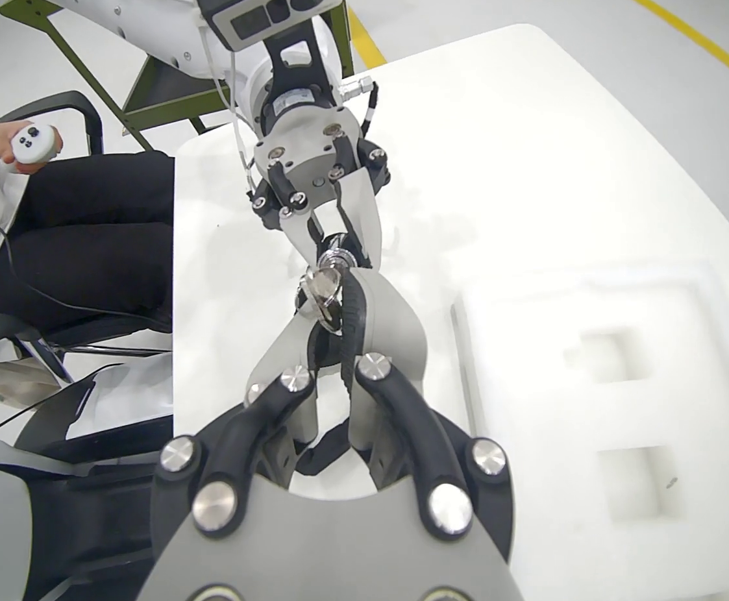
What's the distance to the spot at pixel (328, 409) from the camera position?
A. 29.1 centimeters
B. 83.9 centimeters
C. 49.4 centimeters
A
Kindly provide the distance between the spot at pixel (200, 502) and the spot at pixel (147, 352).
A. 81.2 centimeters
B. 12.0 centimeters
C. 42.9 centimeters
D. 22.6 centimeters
A
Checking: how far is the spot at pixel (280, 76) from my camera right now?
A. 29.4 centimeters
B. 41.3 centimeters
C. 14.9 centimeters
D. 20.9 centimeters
D
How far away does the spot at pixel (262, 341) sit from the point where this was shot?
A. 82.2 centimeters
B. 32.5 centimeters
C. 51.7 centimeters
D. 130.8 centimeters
B
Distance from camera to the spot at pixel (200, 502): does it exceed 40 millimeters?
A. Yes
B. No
A
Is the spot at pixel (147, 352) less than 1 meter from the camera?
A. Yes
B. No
A
